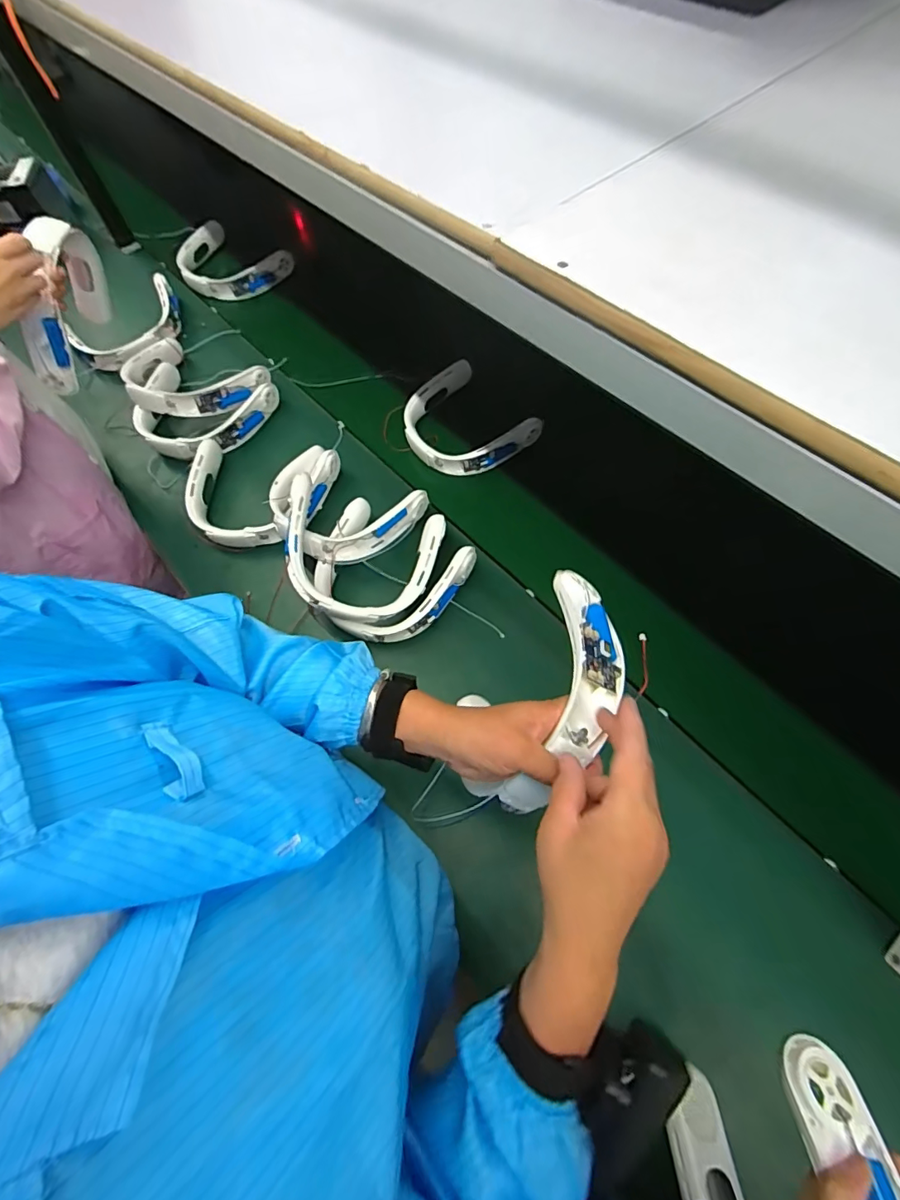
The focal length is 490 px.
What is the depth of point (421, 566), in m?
0.692
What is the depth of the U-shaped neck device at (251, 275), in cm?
113.3
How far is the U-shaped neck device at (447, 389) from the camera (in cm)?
87.7
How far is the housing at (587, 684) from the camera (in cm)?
42.7
